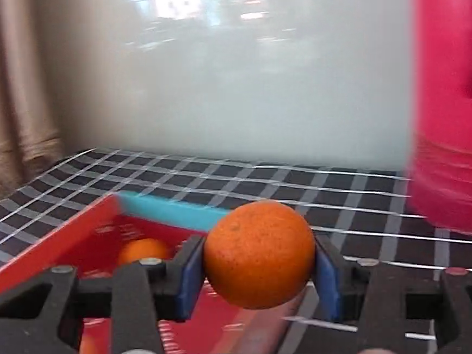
Does the orange at pixel [258, 254] fit in 2 cm of space side to side? Reply YES or NO.
=> NO
Looking at this photo, what's the depth of the orange at pixel [258, 254]? Use cm. Number only.
=> 11.3
